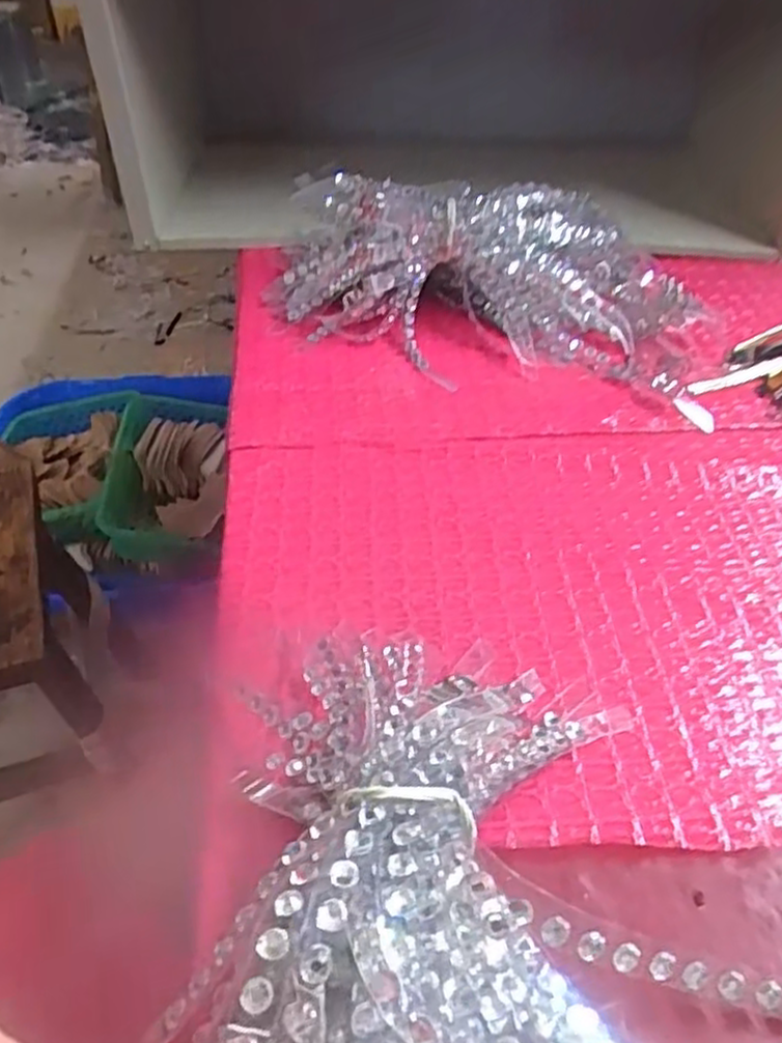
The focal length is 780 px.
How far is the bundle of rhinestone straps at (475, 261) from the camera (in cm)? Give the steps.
Edges: (281, 269), (707, 316)
Actual size ≈ 30.4 cm
Size in the image = √((707 - 281)² + (316 - 269)²) = 429 px
Distance = focal length · actual size / size in the image = 780 · 30.4 / 429 = 55.3 cm
